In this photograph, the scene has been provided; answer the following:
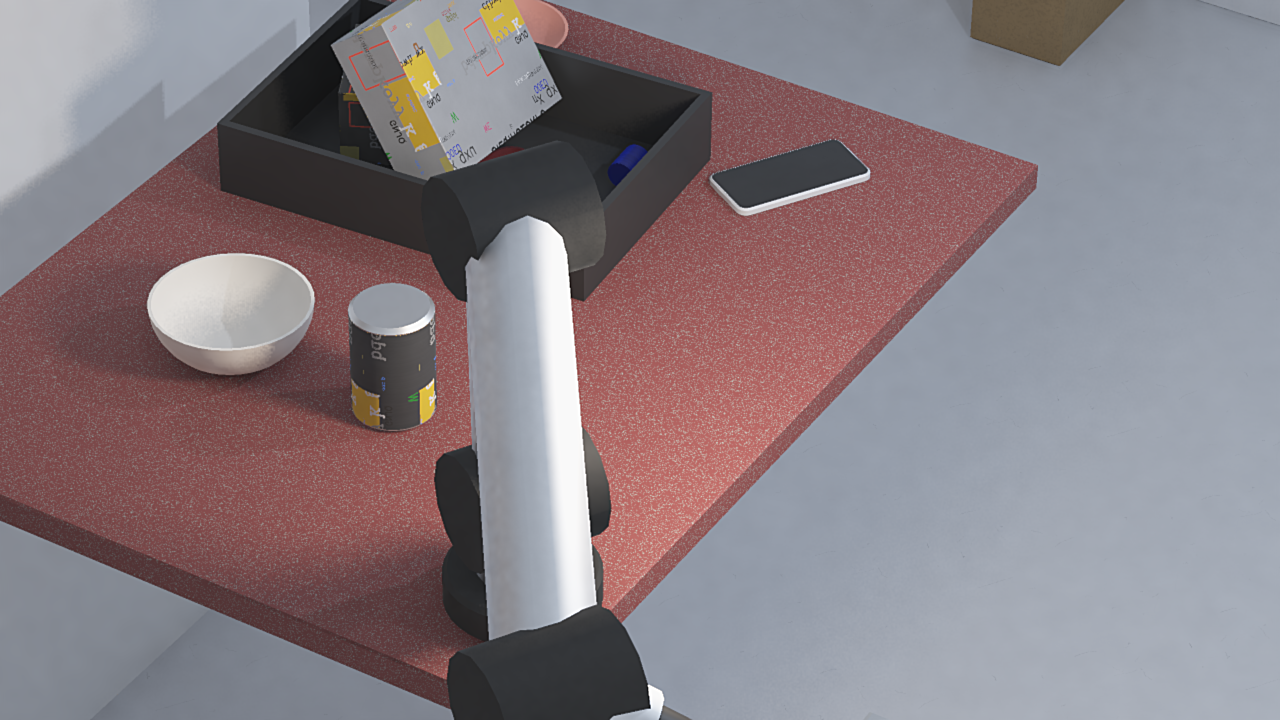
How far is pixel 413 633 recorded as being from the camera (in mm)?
3412

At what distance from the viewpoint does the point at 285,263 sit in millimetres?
3733

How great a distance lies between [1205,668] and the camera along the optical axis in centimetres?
456.6

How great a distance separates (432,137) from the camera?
381.2cm

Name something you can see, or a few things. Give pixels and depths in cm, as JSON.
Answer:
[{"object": "box", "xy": [445, 80], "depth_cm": 384.2}, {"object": "phone", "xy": [789, 177], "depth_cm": 393.4}]

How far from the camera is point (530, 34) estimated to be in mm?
4138

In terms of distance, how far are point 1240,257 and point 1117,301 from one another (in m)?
0.187

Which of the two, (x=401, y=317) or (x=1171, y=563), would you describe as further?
(x=1171, y=563)

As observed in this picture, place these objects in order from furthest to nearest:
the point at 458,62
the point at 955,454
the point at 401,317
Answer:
the point at 955,454
the point at 458,62
the point at 401,317

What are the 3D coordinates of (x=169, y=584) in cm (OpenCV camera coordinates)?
(-38.9, 18.6, 348.9)

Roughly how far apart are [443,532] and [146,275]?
18.17 inches

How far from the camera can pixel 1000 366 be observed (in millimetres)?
5004

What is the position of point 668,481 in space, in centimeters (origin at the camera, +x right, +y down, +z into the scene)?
(2.4, 10.3, 357.6)

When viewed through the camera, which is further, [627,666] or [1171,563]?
[1171,563]

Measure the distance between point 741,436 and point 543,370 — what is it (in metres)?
0.565

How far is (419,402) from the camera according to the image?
3613 mm

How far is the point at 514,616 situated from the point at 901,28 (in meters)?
2.775

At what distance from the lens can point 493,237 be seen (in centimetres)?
318.0
